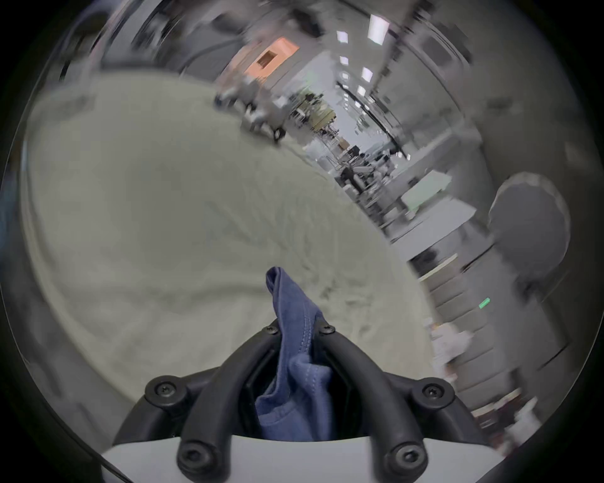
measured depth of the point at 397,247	3.34 m
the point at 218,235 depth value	0.28 m
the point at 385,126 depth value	5.68 m
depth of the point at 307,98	4.92 m
